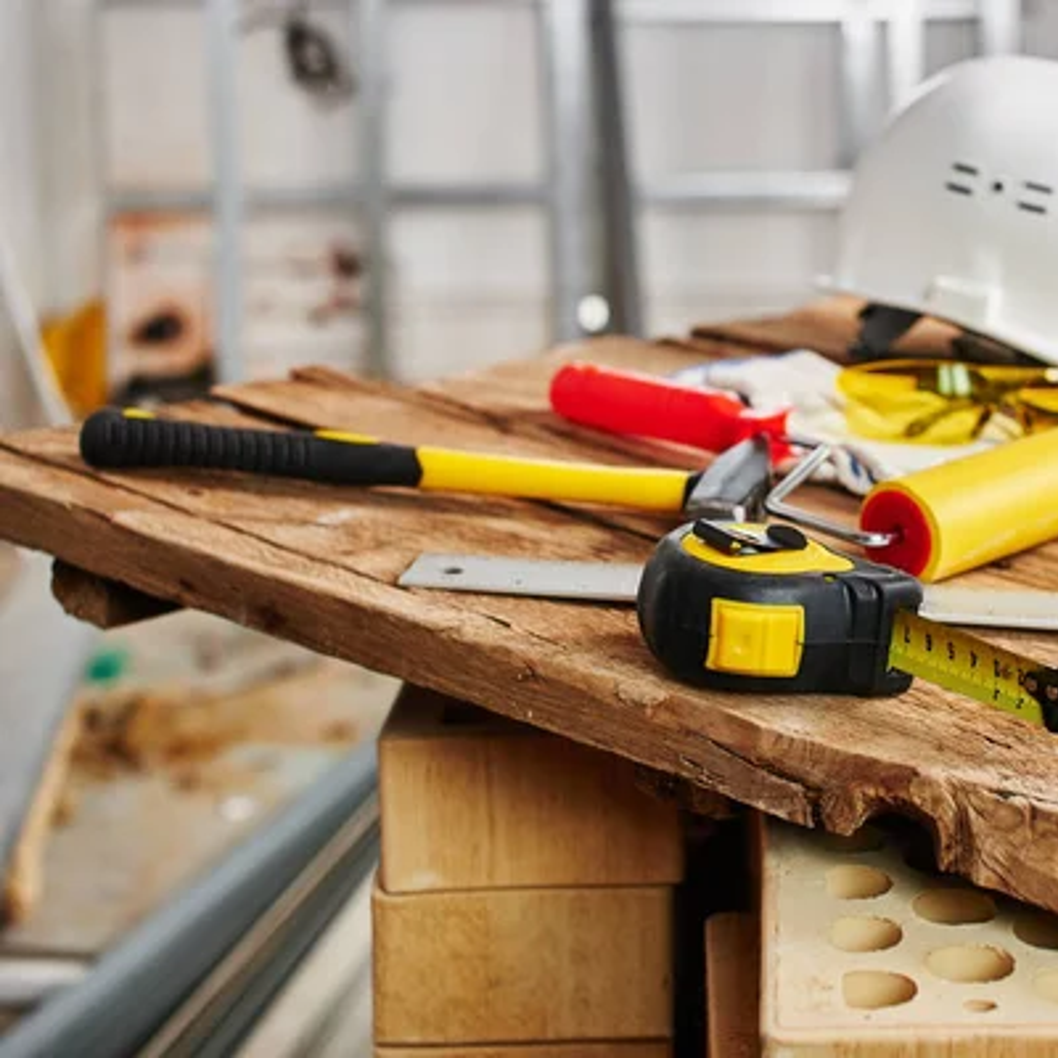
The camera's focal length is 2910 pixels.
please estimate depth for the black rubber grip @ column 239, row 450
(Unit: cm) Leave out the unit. 120.4
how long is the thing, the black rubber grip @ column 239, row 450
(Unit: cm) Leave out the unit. 14.2
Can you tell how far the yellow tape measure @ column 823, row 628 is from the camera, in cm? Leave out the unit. 96.7
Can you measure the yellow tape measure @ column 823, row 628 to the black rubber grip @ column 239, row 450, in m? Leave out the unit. 0.343
